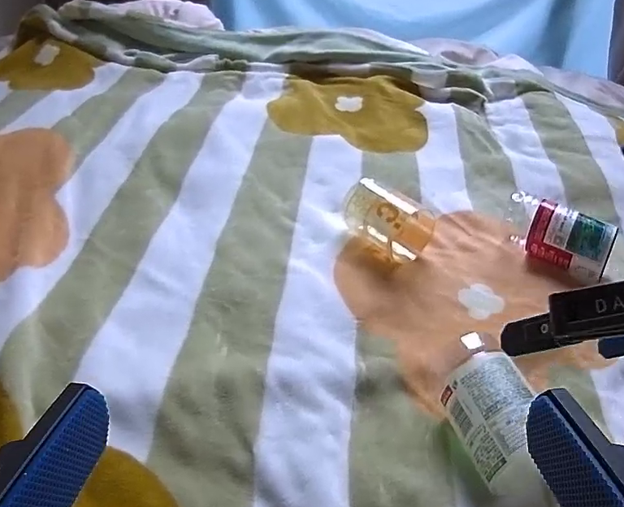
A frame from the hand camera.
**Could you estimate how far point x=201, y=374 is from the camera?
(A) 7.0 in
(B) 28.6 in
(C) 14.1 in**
(C)

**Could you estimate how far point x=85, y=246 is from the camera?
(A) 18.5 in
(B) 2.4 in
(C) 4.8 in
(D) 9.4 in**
(A)

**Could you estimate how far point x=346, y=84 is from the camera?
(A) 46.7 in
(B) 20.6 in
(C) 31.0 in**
(C)

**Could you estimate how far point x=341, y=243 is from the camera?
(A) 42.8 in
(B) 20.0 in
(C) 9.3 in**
(B)

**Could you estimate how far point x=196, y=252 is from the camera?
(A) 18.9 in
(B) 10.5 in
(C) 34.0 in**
(A)

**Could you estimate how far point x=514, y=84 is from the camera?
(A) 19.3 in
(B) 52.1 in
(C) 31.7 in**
(C)

